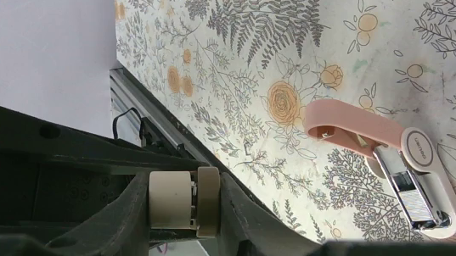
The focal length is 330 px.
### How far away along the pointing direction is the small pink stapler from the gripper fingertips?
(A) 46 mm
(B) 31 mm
(B)

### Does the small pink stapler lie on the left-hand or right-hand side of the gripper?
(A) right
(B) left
(A)

